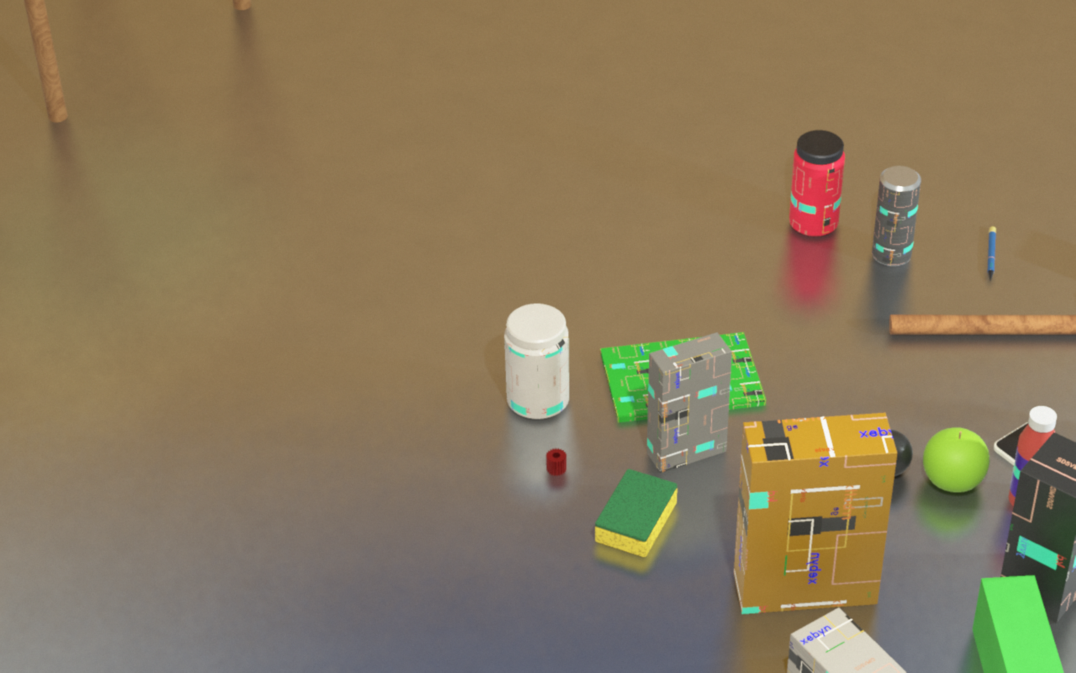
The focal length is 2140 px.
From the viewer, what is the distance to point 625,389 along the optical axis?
2.676m

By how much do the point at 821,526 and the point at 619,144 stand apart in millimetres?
915

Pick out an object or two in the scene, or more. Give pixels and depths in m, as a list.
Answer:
- gear [556,462]: 2.564 m
- can [896,215]: 2.800 m

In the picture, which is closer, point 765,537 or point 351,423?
point 765,537

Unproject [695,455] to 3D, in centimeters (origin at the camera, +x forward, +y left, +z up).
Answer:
(258.5, -19.1, -14.4)

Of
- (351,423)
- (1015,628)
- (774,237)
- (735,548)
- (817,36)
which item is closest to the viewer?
(1015,628)

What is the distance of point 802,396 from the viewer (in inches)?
105.32

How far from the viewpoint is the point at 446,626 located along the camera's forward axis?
94.68 inches

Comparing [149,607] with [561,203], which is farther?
[561,203]

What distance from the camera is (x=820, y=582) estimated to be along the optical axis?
2385mm

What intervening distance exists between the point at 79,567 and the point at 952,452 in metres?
1.026

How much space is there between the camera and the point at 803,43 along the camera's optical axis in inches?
128.41

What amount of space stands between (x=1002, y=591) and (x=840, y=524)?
0.620 feet

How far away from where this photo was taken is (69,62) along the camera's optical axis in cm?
325.9

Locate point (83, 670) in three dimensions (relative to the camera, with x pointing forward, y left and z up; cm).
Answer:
(236.7, 50.3, -36.9)

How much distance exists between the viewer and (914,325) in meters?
2.741

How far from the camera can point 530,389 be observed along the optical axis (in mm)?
2613

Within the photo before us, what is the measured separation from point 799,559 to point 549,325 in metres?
0.441
